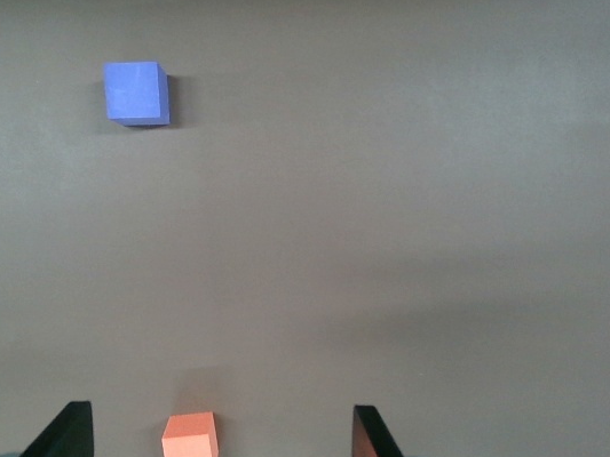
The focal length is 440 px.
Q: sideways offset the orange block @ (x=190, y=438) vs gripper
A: It comes to 0.069m left.
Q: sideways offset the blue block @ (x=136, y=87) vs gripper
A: It comes to 0.117m left.
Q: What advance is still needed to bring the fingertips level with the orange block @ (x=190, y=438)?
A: Looks like 0.376m.
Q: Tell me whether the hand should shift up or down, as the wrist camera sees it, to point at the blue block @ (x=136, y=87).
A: Should be up.
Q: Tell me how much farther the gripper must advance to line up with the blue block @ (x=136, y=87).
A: It's 0.350m.
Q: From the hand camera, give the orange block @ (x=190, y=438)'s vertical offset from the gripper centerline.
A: 0.223m down in the wrist view.
